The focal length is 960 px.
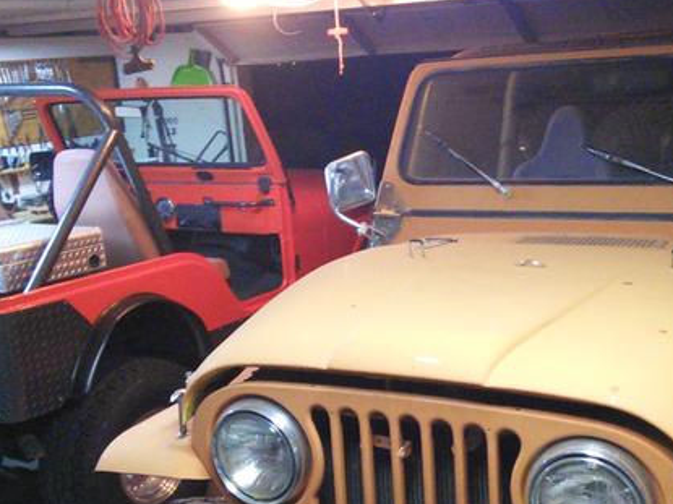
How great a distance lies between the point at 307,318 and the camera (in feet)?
7.30

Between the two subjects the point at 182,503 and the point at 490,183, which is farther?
the point at 490,183

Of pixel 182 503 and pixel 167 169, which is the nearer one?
pixel 182 503

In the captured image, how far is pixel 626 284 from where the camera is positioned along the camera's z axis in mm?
2269

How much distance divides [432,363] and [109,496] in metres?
2.23

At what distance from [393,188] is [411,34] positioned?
361 cm

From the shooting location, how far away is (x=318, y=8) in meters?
4.98

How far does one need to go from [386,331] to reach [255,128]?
3140 millimetres

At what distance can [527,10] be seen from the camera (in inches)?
226

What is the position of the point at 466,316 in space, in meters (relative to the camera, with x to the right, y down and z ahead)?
(0.28, 0.14, 2.06)

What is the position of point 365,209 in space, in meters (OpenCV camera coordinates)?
(0.18, -0.26, 6.00)

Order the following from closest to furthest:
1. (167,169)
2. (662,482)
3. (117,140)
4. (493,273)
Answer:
(662,482) < (493,273) < (117,140) < (167,169)

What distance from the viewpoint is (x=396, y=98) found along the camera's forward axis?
25.7 ft

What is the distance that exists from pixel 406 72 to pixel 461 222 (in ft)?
15.9

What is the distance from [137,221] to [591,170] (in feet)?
7.19

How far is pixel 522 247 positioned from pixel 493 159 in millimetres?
507

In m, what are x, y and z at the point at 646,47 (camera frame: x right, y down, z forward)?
(0.98, -0.64, 3.01)

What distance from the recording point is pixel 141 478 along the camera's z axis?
3.91 metres

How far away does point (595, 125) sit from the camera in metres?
3.04

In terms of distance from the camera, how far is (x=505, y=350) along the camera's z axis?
1.88 metres

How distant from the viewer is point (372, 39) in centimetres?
693

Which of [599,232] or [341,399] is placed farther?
[599,232]

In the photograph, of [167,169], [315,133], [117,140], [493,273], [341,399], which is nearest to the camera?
[341,399]
